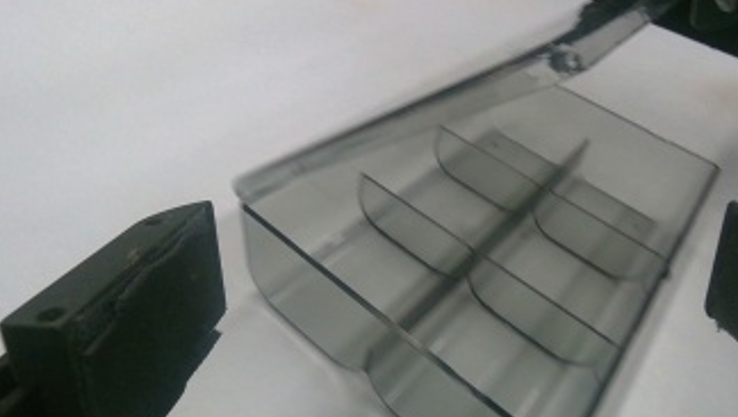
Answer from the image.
Seen from the camera, the box at (477,304) lies at a depth of 20.2 centimeters.
Measured from the camera, the closer of the point at (711,415) and the point at (140,142) is the point at (711,415).
From the lens, the point at (395,33) is about 38.8 centimeters away.
Given the point at (354,290) and the point at (527,190), the farther one from the lens is the point at (527,190).
Ranking the point at (101,96) and the point at (720,338) by depth, the farther comes out as the point at (101,96).
The distance separating the point at (140,142) and the box at (477,304) is roughly 18.1 centimeters.
